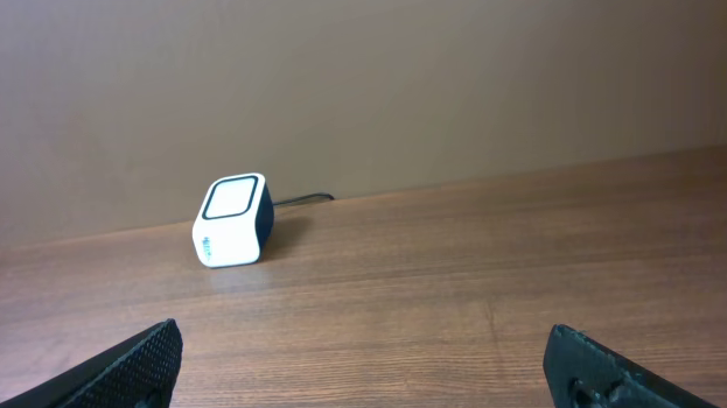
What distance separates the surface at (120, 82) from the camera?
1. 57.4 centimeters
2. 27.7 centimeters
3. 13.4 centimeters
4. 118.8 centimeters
1
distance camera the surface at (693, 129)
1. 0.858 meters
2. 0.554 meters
2
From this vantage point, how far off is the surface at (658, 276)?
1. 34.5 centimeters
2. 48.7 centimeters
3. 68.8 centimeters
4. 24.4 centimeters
1
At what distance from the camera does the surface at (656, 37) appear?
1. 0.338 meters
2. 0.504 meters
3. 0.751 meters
2
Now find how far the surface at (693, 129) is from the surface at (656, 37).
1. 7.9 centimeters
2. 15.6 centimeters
2
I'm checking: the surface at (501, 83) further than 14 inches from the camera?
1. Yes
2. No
1
